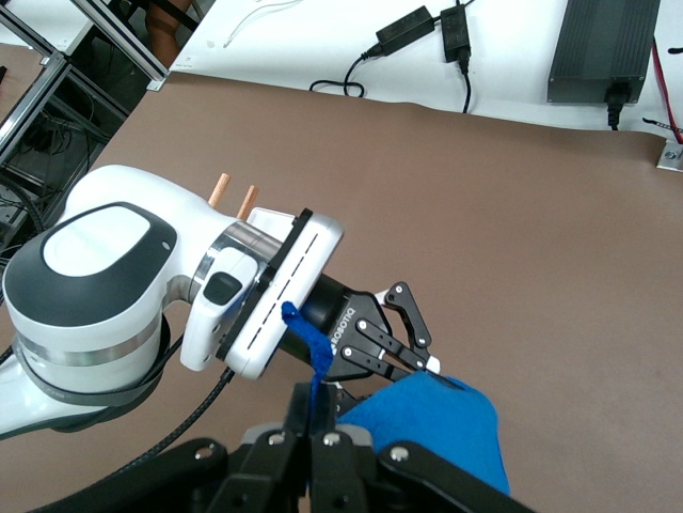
the towel seen at (443, 429) further from lens than pixel (576, 288)
Answer yes or no.
Answer:
No.
Along the viewing direction, how far away is pixel (306, 57), in centimeters? Just the number.
Answer:
93.3
Relative to the camera, is pixel (306, 484) nearer than pixel (551, 454)? Answer yes or no.
Answer:
Yes.
From where this photo was taken, how far away is pixel (391, 202), in centimeters? Just the number.
Answer:
69.3
Could you work out the distance between pixel (551, 454) and the towel seen at (443, 429), in centimeters? Just the number.
Answer:
38.6
